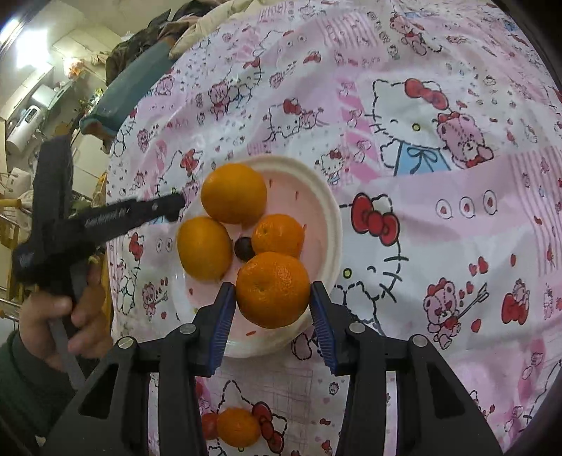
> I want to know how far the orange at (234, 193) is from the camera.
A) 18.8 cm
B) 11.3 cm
A) 18.8 cm
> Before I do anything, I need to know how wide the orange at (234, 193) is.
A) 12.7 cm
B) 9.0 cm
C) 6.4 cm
C) 6.4 cm
